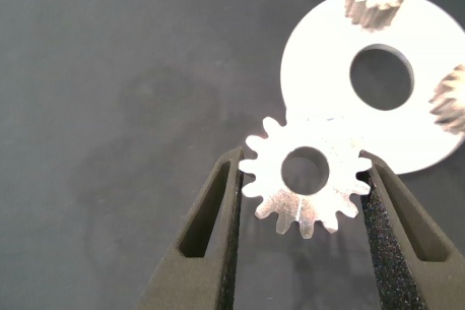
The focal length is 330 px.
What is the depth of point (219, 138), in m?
0.229
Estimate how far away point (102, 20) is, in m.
0.240
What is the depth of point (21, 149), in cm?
22.4
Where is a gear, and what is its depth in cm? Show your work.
Location: (316, 135)
Endpoints: (302, 236), (306, 121)
Size in pixels = sqrt((306 - 302)^2 + (236 - 121)^2) = 115 px
Physical size ≈ 3.6 cm
Depth = focal length * physical size / size in pixels = 330 * 3.6 / 115 = 10.3 cm
